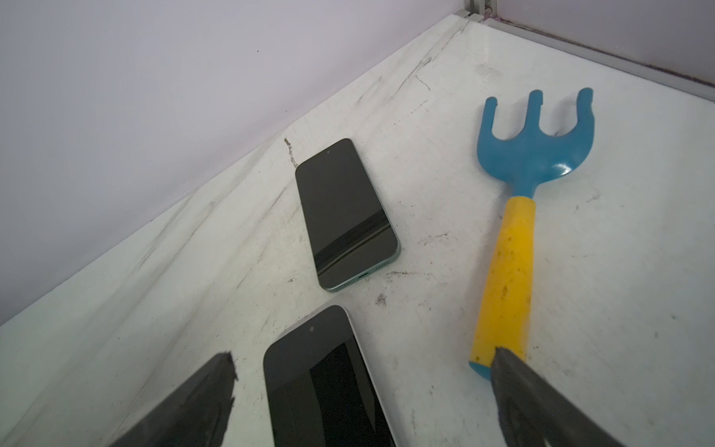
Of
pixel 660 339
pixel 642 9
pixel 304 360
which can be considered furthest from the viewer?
pixel 642 9

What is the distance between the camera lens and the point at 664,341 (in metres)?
0.132

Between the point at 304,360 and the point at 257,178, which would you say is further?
the point at 257,178

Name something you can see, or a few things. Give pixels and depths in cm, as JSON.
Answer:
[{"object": "flat phone", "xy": [325, 393], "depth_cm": 17.3}]

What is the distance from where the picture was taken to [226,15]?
295 millimetres

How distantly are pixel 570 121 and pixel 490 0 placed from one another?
0.272 m

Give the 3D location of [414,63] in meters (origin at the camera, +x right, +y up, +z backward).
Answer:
(0.071, 0.187, -0.328)

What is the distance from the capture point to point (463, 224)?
0.200 meters

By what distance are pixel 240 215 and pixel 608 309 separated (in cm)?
31.8

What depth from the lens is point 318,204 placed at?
0.258m

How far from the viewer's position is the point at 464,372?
15.7 cm

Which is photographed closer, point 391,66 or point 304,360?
point 304,360

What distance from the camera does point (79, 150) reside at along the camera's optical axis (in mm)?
323

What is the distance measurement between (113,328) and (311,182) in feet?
0.848

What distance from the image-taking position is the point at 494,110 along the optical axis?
22.1cm

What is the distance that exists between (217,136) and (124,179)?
0.133 meters

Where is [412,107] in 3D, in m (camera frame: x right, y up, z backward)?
(0.061, 0.119, -0.289)

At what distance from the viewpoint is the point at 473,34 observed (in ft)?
1.026
